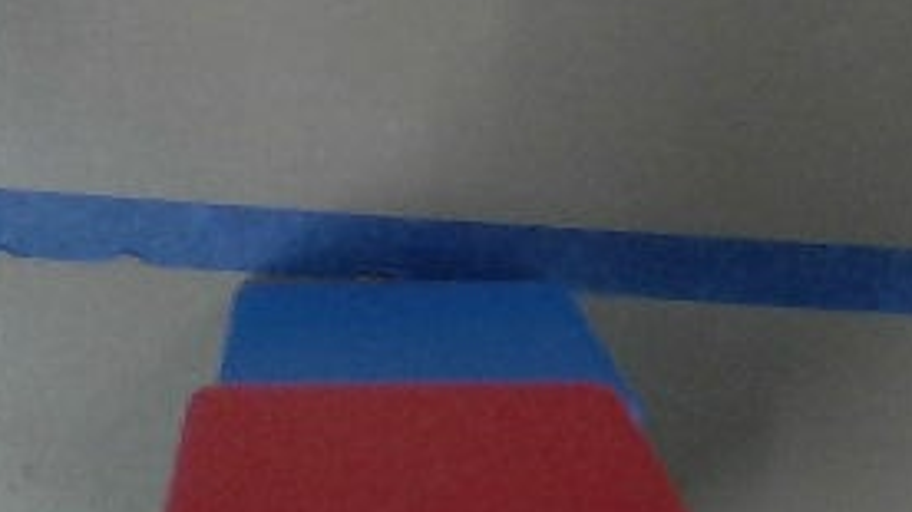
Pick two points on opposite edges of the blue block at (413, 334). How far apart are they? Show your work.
Physical span ~ 4.9 cm
Opposite edges: (229, 321), (602, 348)
Span in pixels = sqrt((602 - 229)**2 + (348 - 321)**2) = 374 px
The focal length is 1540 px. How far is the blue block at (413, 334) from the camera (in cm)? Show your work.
Distance from the camera = focal length * physical span / span in pixels = 1540 * 4.9 / 374 = 20.2 cm
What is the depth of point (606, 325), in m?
0.223
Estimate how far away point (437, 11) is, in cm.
21.4
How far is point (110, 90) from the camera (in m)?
0.216
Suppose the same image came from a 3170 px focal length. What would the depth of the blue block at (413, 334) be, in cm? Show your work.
Distance from the camera = focal length * physical span / span in pixels = 3170 * 4.9 / 374 = 41.5 cm
